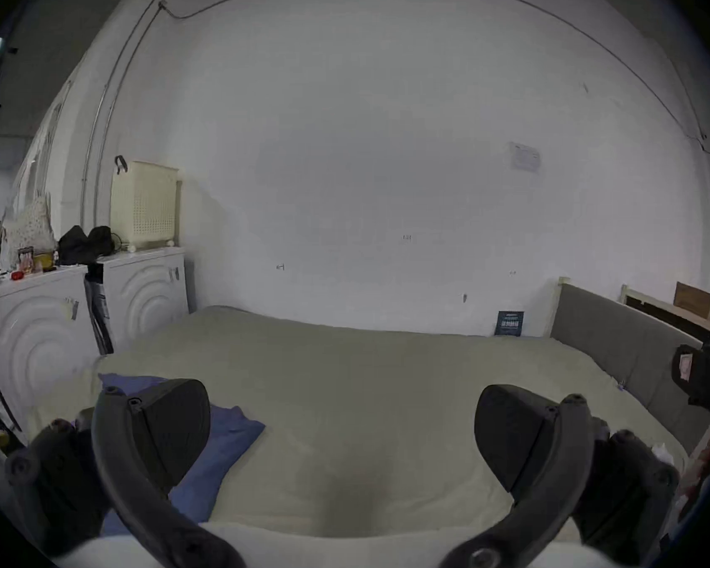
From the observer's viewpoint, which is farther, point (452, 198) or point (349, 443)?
point (452, 198)

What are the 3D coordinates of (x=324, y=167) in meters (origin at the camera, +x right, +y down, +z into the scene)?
(-0.150, -0.585, 1.087)

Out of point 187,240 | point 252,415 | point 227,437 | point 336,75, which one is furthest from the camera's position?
point 187,240

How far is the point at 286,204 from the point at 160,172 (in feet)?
2.67

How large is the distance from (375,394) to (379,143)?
1090 millimetres

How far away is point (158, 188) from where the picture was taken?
0.97 m

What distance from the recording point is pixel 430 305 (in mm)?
1176

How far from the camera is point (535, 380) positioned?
2.194 ft

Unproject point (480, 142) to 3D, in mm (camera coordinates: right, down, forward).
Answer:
(658, -721, 973)

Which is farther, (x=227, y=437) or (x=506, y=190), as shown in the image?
(x=506, y=190)

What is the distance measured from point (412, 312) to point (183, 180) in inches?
64.00

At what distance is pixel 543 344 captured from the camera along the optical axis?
0.95 meters

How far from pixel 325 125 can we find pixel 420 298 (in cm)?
101.7

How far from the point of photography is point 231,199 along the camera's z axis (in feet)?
3.84

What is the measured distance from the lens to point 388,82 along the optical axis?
94.8cm

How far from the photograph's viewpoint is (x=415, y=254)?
1.13 metres

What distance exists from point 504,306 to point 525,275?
0.694ft

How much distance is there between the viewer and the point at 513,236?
1056 mm

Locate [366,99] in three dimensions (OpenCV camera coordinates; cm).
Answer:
(6.8, -95.4, 98.4)

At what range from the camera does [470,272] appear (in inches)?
44.19

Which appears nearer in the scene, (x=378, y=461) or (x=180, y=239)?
(x=378, y=461)

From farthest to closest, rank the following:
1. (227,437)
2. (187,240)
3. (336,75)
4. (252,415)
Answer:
(187,240)
(336,75)
(252,415)
(227,437)

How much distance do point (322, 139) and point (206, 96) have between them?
973 millimetres
